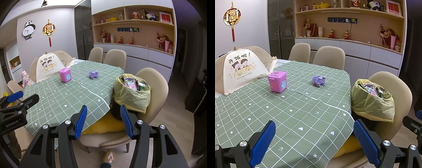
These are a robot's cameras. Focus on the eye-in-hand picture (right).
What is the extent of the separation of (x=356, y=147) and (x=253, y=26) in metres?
2.577

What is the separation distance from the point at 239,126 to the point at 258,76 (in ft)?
1.446

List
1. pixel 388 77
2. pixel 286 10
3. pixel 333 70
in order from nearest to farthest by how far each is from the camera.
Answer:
pixel 388 77, pixel 333 70, pixel 286 10

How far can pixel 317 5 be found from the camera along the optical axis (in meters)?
1.433

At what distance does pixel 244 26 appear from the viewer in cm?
155.2

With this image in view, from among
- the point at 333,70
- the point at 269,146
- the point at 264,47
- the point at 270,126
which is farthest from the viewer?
the point at 264,47

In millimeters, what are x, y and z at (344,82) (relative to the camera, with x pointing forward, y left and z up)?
(649, -159, 8)

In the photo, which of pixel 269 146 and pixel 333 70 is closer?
pixel 269 146

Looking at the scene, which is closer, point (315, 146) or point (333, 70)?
point (315, 146)

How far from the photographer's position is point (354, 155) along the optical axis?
50.9cm

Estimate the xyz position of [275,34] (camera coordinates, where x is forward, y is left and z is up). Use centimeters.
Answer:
(198.9, 90.9, 108.6)

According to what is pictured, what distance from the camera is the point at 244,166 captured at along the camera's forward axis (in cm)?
4.1

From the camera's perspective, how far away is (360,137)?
9.2 cm

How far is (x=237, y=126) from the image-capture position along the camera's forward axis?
0.311 metres

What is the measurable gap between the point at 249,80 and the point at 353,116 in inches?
27.44

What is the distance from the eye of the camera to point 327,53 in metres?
1.258

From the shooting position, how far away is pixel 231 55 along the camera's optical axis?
0.575 metres

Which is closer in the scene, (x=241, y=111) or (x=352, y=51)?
(x=241, y=111)

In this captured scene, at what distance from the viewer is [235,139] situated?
25.6 centimetres

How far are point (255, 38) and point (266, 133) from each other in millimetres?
2465

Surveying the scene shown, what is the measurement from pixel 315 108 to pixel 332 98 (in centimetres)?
11.1

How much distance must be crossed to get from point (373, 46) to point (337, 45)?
1.634 feet

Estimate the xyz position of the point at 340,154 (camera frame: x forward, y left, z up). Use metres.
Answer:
(0.495, -0.128, -0.388)
